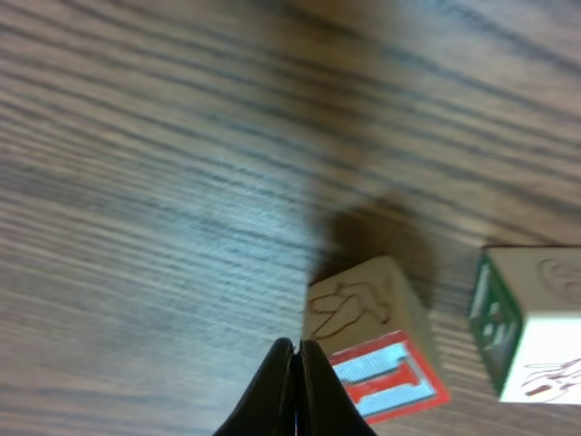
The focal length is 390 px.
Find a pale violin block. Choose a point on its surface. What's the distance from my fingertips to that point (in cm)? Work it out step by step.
Where the fingertips would meet: pixel (293, 360), depth ≈ 9.5 cm
Pale violin block: pixel (570, 332), depth ≈ 8.7 cm
Forward = object depth - fingertip depth = 8.7 - 9.5 = -0.8 cm
Right of the fingertips ≈ 6.2 cm
Down from the fingertips ≈ -0.9 cm
Total distance = √(forward² + right² + down²) = √((-0.8)² + 6.2² + (-0.9)²) = 6.3 cm
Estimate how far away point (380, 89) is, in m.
0.093
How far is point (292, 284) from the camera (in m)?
0.125
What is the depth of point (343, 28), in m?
0.087
